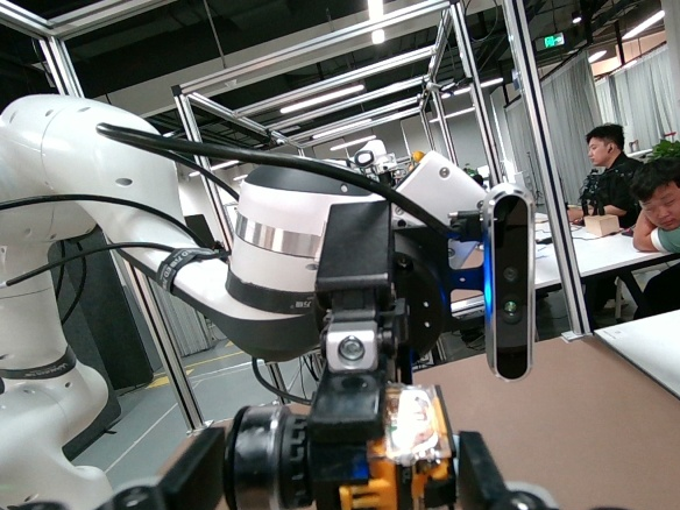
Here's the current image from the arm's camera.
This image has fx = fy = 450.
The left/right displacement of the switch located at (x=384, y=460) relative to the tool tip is 1.3 centimeters to the right.
